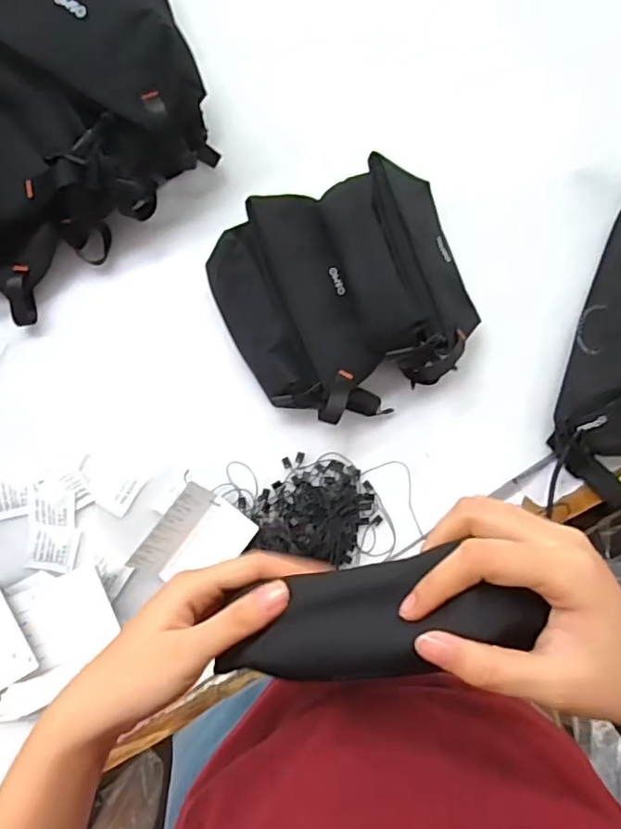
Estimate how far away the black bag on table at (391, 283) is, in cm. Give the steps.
Endpoints: (371, 152), (453, 369)
Real span ≈ 21.9 cm
Span in pixels = √((453 - 371)² + (369 - 152)²) = 232 px
Focal length ≈ 560 px
Depth = focal length · real span / span in pixels = 560 · 21.9 / 232 = 52.9 cm
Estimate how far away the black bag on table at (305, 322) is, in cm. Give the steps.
Endpoints: (246, 202), (338, 422)
Real span ≈ 22.3 cm
Span in pixels = √((338 - 246)² + (422 - 202)²) = 238 px
Depth = focal length · real span / span in pixels = 560 · 22.3 / 238 = 52.5 cm
